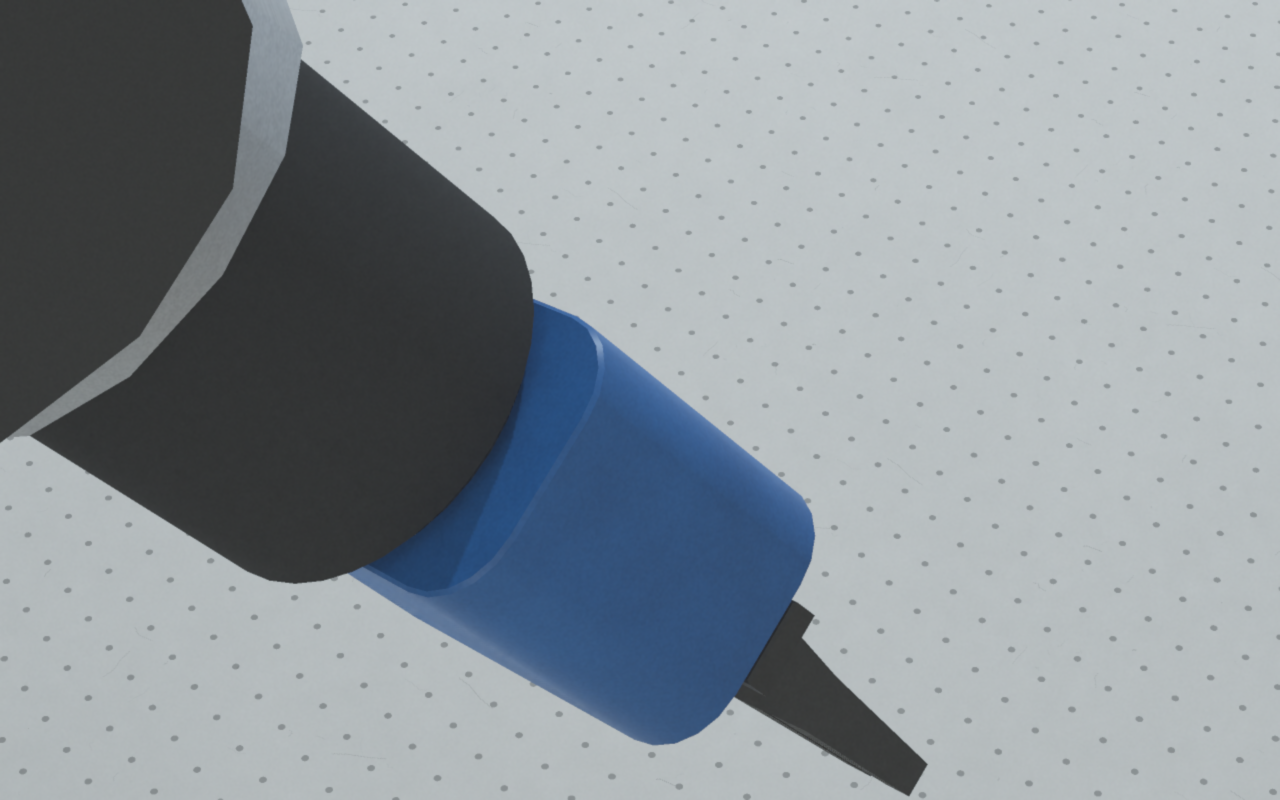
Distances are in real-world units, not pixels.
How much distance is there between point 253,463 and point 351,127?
0.162 ft

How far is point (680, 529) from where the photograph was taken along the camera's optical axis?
17.29 inches

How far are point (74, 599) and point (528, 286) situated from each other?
46.6 centimetres

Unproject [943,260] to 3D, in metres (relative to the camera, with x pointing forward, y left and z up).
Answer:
(0.975, -0.102, 0.047)

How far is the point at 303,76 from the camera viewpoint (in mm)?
406

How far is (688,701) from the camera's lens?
45.2cm

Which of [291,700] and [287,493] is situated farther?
[291,700]

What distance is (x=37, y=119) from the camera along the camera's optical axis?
335 millimetres

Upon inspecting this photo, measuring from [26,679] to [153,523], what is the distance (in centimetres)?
6.9

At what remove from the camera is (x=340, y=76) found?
104.6cm

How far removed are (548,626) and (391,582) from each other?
0.024 m

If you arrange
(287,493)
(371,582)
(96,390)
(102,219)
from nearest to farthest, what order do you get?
(102,219) → (96,390) → (287,493) → (371,582)

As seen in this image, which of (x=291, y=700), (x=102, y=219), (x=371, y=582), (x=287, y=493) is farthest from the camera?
(x=291, y=700)

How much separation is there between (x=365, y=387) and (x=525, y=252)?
0.573 metres

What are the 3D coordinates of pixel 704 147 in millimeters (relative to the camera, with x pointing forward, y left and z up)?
(1017, -23, 88)

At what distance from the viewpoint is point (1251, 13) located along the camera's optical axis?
3.513 ft

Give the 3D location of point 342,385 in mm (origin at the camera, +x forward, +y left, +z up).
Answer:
(405, 42, 2)

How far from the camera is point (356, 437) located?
411 mm

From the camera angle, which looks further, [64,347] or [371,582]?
[371,582]

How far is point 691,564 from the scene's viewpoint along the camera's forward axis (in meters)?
0.443

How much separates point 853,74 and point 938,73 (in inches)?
1.21

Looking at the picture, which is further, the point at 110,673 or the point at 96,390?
the point at 110,673

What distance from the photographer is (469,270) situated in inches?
16.62
